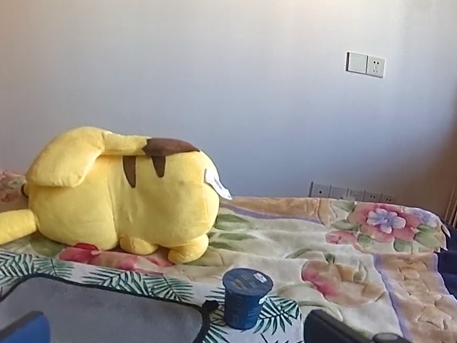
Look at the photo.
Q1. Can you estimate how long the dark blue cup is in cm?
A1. 8 cm

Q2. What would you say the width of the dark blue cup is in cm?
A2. 5 cm

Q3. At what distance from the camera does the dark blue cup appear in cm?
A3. 50 cm

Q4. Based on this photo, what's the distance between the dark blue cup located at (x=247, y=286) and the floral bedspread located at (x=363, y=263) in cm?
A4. 36 cm

